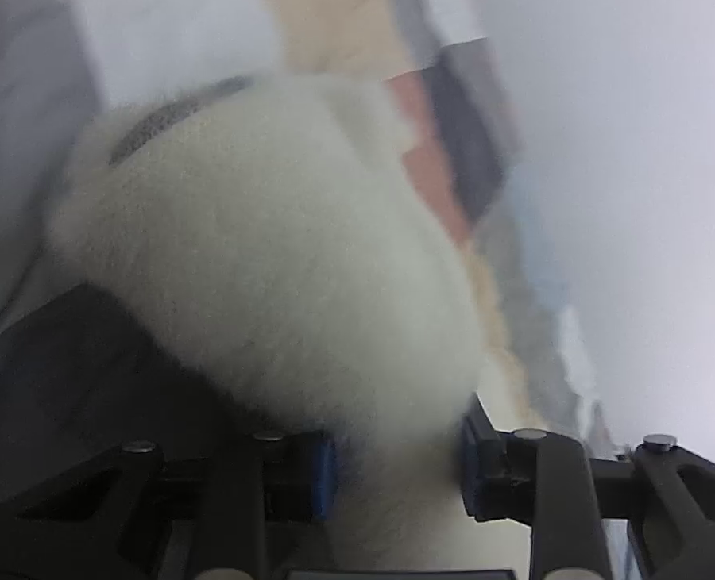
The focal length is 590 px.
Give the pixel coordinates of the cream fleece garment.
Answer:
(275, 247)

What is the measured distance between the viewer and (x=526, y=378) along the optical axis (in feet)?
2.101

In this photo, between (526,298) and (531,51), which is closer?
(526,298)

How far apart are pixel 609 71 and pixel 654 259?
17.21 inches

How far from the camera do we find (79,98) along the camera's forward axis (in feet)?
0.726

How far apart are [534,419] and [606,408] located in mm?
930

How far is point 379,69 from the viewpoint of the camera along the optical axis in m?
0.484

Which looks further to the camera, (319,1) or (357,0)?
(357,0)

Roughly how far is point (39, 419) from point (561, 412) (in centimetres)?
67.9

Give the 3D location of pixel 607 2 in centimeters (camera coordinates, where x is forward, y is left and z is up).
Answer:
(104.5, -50.4, 59.0)

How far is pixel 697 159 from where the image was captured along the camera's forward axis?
1099mm

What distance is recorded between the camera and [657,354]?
4.341ft

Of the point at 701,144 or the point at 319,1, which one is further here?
the point at 701,144

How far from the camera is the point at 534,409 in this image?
64.7 cm

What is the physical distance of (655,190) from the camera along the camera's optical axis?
116.9 centimetres

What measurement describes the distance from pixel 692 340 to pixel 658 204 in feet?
1.171

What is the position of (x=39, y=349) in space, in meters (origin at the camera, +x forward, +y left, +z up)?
(0.188, 0.112, -0.021)

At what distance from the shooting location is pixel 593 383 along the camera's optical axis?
91.6 cm
